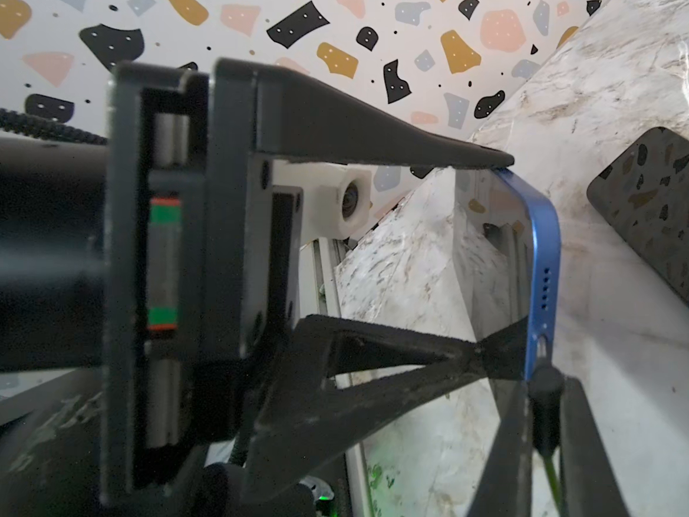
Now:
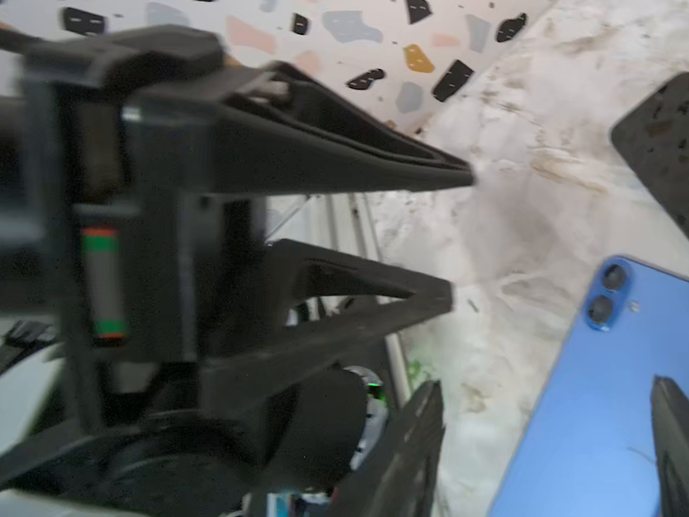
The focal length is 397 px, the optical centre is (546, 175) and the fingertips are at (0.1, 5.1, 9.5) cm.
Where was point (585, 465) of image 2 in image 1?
out of view
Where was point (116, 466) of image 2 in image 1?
out of view
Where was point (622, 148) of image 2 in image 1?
[600, 205]
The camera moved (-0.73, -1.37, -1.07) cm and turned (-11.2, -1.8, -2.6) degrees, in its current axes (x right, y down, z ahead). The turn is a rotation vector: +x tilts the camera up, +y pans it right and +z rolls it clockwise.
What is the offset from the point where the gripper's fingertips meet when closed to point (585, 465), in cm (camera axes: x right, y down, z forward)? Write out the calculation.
Match in image 1: out of view, so can't triangulate
Estimated depth ~ 18.7 cm
Right of the camera ~ 1.8 cm
Down from the camera ~ 12.7 cm
From the fingertips = (right, down, depth) - fingertips = (1.8, 12.7, 18.7) - (0.1, 5.1, 9.5) = (1.7, 7.6, 9.2) cm
Is that point where the fingertips would close? no
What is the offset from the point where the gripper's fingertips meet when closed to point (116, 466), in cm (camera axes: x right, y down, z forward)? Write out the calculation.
Match in image 1: out of view, so can't triangulate
Estimated depth ~ 14.6 cm
Right of the camera ~ -15.8 cm
Down from the camera ~ 10.0 cm
From the fingertips = (right, down, depth) - fingertips = (-15.8, 10.0, 14.6) - (0.1, 5.1, 9.5) = (-15.9, 4.9, 5.1) cm
Is that point where the fingertips would close? no
